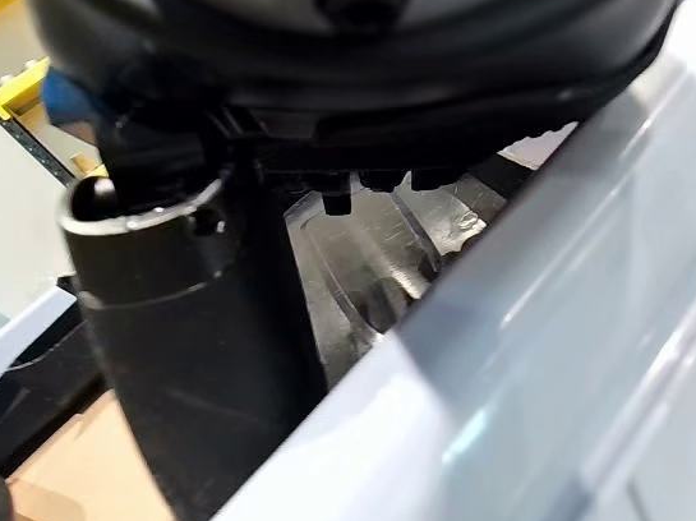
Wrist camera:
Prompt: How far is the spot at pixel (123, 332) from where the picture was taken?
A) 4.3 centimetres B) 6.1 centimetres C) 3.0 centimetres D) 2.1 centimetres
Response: B

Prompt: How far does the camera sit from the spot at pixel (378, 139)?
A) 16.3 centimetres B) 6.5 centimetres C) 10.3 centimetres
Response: B

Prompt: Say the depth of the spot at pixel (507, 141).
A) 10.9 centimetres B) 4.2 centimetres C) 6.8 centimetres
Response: C

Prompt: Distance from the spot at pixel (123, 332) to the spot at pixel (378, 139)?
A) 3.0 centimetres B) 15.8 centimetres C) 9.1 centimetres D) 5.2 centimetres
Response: D

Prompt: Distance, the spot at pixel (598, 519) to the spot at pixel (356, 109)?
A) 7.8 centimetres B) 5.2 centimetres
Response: A

